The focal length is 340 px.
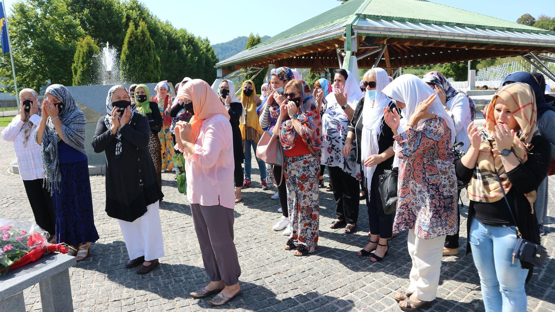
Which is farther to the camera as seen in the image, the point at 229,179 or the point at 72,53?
the point at 72,53

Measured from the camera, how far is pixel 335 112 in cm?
475

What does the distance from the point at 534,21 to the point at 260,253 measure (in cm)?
8556

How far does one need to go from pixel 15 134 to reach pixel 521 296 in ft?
18.3

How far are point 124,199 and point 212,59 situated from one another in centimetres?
5264

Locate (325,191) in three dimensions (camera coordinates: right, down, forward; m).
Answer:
(0.96, 0.72, 6.90)

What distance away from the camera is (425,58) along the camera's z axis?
15188mm

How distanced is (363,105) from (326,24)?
19.0 ft

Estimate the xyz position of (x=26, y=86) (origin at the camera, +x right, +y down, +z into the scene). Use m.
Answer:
(-22.38, -6.22, 30.50)

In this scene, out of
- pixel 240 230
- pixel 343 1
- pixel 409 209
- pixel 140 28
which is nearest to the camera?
pixel 409 209

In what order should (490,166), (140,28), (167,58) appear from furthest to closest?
1. (167,58)
2. (140,28)
3. (490,166)

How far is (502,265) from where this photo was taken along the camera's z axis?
2.26m

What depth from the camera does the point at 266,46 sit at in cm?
1189

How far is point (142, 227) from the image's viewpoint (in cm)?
389

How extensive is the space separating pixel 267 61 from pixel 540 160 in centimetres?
1280

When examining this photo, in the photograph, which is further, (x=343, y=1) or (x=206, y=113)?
(x=343, y=1)

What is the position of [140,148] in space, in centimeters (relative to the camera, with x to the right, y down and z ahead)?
(-150, -9, 375)

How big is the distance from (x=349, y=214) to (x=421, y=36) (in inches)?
199

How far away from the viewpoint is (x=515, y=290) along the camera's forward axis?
2.26 meters

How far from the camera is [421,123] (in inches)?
108

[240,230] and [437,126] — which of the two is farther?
[240,230]

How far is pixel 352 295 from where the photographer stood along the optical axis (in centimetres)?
327

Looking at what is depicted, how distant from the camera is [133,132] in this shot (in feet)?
12.0
